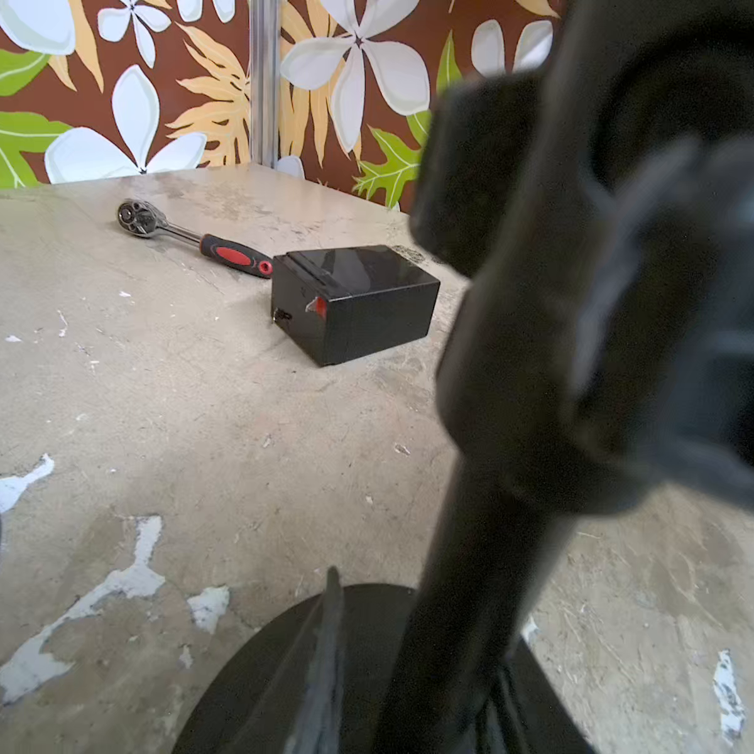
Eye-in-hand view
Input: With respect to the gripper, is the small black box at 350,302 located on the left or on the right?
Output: Left
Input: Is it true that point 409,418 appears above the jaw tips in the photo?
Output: Yes
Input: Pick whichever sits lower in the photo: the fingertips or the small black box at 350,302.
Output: The fingertips
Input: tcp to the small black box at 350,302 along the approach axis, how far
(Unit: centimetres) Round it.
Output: About 19 centimetres
